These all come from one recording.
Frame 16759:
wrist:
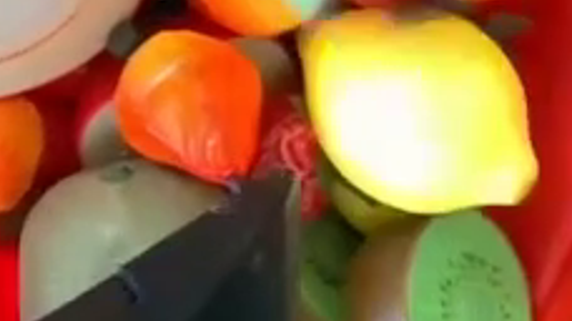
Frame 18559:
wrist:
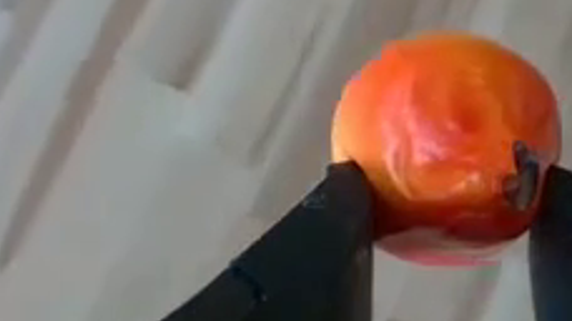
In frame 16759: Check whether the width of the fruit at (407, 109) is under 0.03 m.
no
